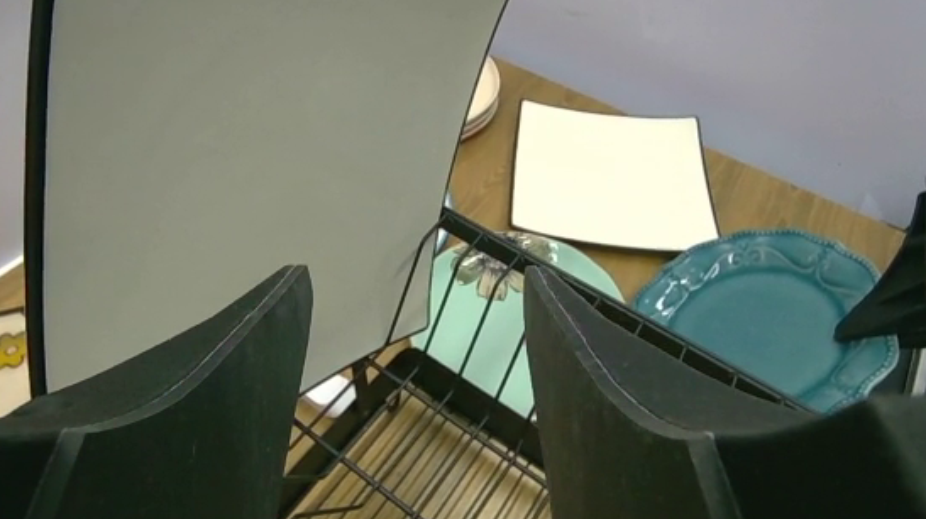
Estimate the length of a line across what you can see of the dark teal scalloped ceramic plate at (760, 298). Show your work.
Actual size ≈ 16.8 cm
Edge pixels: (690, 250), (893, 366)
Size in pixels = √((893 − 690)² + (366 − 250)²) = 234 px
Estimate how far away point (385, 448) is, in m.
0.51
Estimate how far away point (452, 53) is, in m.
0.30
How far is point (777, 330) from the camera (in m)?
0.51
